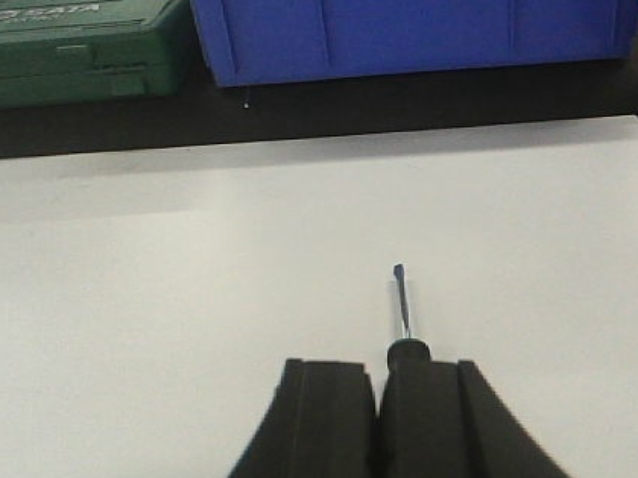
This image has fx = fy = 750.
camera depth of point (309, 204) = 63.8cm
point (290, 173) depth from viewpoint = 69.8cm
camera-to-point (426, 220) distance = 58.6cm
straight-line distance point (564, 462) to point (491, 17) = 50.3cm
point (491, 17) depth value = 73.4cm
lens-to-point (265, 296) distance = 52.3cm
